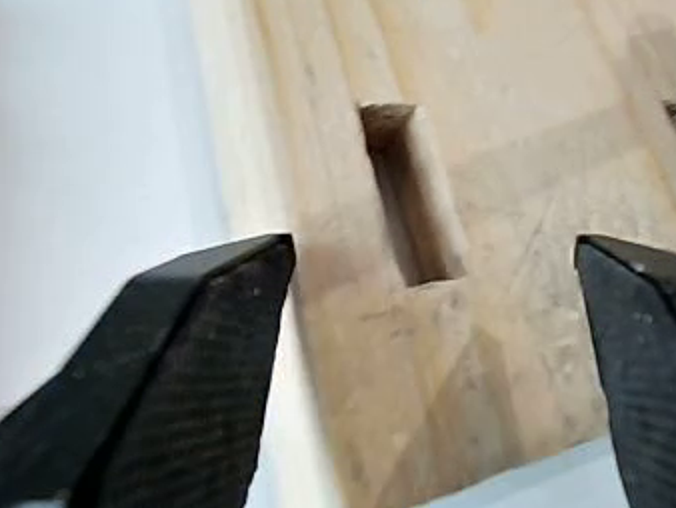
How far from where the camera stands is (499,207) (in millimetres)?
118

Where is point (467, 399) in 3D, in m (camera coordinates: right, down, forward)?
(0.022, 0.025, 0.103)

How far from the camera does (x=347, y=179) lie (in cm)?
11.1

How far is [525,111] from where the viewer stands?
0.420 ft

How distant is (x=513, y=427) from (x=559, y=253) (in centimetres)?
3.7

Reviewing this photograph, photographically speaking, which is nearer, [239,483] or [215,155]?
[239,483]

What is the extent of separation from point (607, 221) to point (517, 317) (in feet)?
0.111

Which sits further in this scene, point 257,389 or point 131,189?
point 131,189

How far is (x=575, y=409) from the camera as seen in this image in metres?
0.108

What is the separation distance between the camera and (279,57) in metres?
0.116

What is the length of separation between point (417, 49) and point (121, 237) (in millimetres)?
69

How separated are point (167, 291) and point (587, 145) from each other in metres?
0.099

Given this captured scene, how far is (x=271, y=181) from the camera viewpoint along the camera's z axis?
109mm

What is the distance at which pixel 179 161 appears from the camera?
0.402 ft

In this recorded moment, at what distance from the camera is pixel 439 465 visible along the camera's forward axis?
9.8cm

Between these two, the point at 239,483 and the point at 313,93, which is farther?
the point at 313,93

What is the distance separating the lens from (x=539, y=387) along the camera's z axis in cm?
10.8

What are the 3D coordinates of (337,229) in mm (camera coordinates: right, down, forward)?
(0, -4, 108)

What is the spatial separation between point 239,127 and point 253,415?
5.5cm

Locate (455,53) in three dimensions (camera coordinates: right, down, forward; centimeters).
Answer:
(2.5, -4.4, 12.7)
